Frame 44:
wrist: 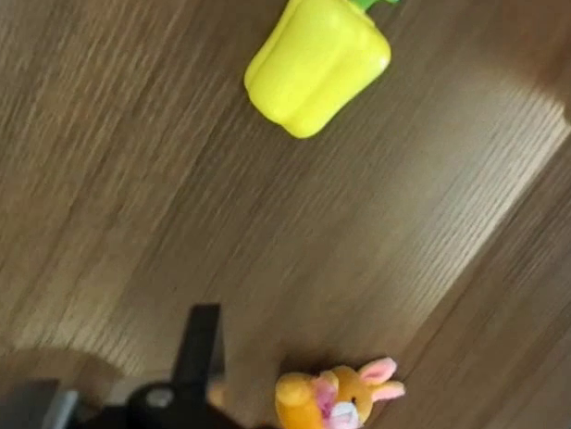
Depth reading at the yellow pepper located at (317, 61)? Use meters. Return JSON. {"value_m": 0.280}
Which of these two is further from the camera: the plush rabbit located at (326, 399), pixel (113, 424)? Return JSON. {"value": "plush rabbit located at (326, 399)"}
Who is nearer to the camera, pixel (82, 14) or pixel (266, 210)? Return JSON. {"value": "pixel (82, 14)"}
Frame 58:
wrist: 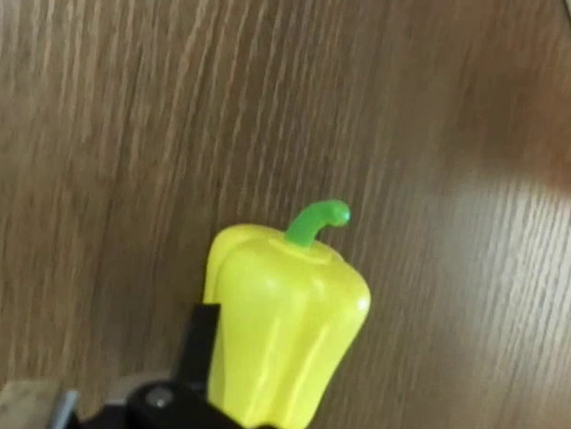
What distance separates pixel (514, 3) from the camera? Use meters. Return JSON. {"value_m": 0.226}
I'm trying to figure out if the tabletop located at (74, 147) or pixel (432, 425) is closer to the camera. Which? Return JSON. {"value": "tabletop located at (74, 147)"}
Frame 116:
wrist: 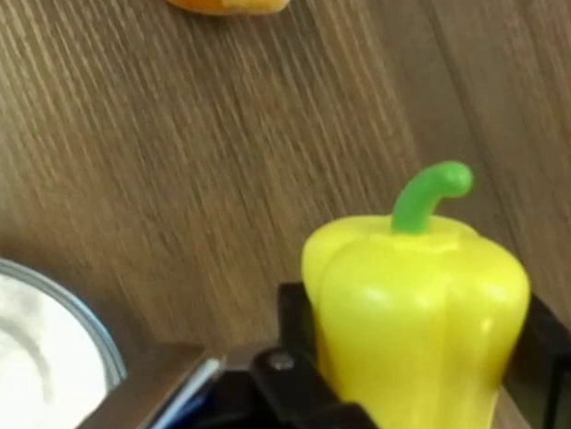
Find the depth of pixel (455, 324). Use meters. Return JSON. {"value_m": 0.144}
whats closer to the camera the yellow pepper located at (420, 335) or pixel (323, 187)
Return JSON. {"value": "yellow pepper located at (420, 335)"}
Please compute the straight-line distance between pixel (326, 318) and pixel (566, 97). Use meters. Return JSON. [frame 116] {"value_m": 0.146}
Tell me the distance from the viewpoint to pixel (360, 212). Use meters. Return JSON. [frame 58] {"value_m": 0.227}
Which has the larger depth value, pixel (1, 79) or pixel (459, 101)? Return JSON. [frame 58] {"value": "pixel (459, 101)"}
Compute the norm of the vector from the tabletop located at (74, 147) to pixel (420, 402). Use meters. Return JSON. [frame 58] {"value_m": 0.153}
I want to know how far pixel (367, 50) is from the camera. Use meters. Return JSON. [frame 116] {"value_m": 0.225}
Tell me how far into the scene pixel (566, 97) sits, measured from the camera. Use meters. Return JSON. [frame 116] {"value_m": 0.244}
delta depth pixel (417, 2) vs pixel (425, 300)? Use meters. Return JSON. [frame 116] {"value_m": 0.085}
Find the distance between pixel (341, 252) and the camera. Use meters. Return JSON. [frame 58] {"value_m": 0.228}
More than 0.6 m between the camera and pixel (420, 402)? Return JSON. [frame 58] {"value": false}
